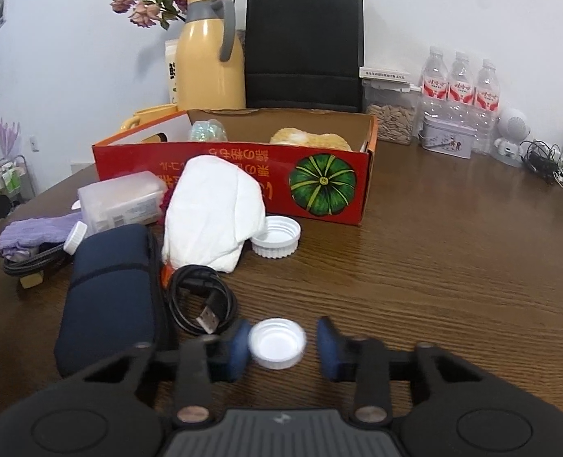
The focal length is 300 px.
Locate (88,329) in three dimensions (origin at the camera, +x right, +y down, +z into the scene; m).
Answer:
(-0.106, 0.053, 0.134)

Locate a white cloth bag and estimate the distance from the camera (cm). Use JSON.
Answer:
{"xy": [213, 213], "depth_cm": 23.4}

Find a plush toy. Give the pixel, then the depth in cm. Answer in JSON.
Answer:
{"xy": [311, 138], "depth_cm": 34.2}

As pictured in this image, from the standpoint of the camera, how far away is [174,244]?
0.218 meters

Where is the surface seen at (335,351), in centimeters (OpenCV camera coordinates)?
(1.8, 4.2, 9.6)

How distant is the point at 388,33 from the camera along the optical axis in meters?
0.565

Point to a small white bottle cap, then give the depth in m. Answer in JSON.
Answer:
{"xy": [277, 343], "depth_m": 0.126}

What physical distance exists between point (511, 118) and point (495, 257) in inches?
19.16

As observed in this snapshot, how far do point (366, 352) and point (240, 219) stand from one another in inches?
6.46

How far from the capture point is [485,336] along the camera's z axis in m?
0.156

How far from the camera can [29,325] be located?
0.163m

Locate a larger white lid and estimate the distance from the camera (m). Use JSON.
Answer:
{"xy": [277, 238], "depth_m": 0.229}

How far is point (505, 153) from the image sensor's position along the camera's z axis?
1.781ft

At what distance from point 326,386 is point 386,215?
0.664 ft

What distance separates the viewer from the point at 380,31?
569 mm

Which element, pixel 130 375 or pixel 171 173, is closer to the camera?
pixel 130 375

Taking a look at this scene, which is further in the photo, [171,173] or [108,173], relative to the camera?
[108,173]

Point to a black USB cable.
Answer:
(201, 303)

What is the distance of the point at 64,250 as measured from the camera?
22.0 centimetres

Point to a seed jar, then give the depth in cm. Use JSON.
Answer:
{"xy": [393, 116], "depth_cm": 54.3}

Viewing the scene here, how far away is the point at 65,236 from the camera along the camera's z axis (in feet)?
0.758

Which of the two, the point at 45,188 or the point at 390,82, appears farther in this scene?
the point at 45,188

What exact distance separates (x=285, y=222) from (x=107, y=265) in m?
0.139
